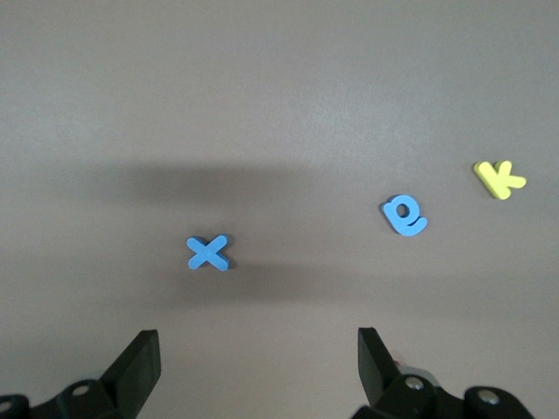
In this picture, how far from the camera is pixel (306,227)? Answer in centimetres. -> Looks like 26.5 cm.
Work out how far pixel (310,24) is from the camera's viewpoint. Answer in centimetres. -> I'd estimate 24.0 cm.
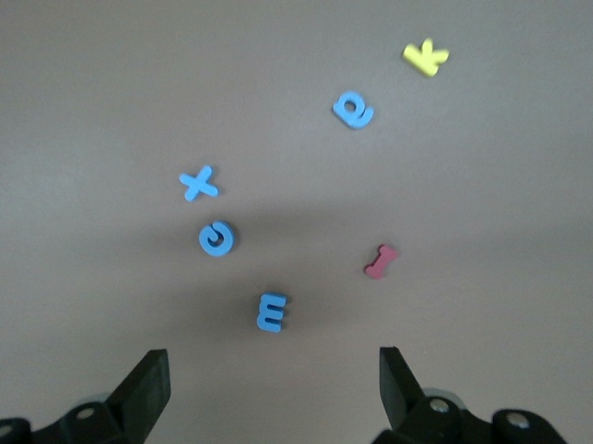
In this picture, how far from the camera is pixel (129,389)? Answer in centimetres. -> Looks like 11.6 cm.
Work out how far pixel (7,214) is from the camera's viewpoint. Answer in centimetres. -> I'd estimate 34.8 cm.
